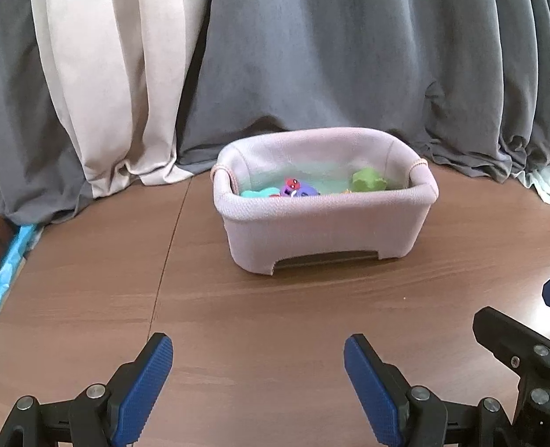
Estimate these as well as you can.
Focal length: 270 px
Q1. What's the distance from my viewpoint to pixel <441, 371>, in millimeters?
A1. I'd estimate 192 mm.

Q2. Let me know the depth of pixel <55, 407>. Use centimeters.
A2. That's 4.9 cm.

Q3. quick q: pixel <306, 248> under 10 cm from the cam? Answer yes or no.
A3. no

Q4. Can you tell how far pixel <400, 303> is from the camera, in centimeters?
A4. Approximately 26.0 cm.

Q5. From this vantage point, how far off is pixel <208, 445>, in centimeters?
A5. It's roughly 15.3 cm from the lens.

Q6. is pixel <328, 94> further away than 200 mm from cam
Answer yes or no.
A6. yes

